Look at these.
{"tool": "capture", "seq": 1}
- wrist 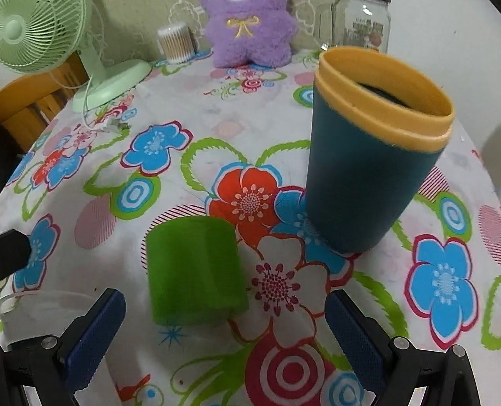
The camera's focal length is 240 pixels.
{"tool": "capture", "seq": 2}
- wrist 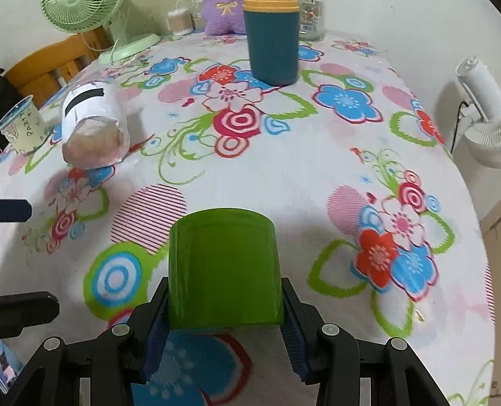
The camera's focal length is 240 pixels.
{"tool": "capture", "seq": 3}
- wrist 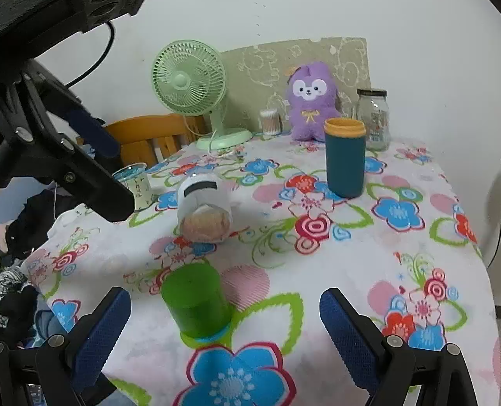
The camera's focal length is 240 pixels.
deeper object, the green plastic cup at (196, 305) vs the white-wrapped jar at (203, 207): the white-wrapped jar
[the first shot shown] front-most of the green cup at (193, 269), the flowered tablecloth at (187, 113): the green cup
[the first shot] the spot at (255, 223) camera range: 166 millimeters
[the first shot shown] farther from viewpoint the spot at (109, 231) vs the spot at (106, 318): the spot at (109, 231)
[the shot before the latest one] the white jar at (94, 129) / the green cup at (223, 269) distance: 160 millimeters
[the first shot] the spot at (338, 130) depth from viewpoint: 87 millimeters
